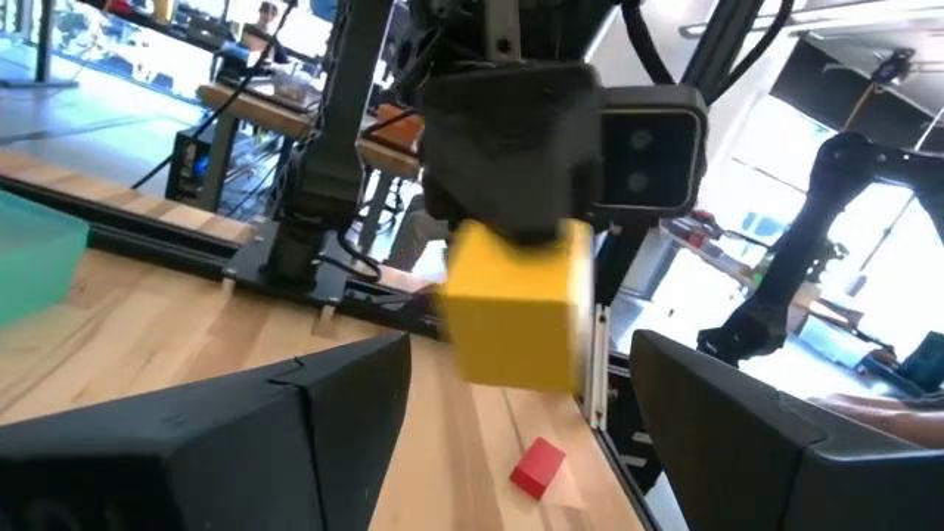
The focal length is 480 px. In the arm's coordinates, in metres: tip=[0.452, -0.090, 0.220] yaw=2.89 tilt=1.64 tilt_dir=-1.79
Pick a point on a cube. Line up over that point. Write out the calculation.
Cube: at (514, 303)
Where the gripper would land: (520, 353)
Gap right in the image ≈ -0.007 m
Gap up in the image ≈ -0.007 m, ignoring height (the point only appears above the landing spot because of the viewpoint)
Image right, in the arm's axes = (cos(yaw), sin(yaw)) = (cos(2.89), sin(2.89)) = (-0.969, 0.249)
Image up, in the arm's axes = (-sin(yaw), cos(yaw)) = (-0.249, -0.969)
Move = gap right · image right + gap up · image up = -0.007 · (-0.969, 0.249) + (-0.007) · (-0.249, -0.969) = (0.009, 0.005) m
Goal = tip + move = (0.452, -0.090) + (0.009, 0.005) = (0.461, -0.085) m
Distance to move = √(0.009² + 0.005²) = 0.010 m
Lined up already (within 0.02 m)? 0.010 < 0.02, so yes
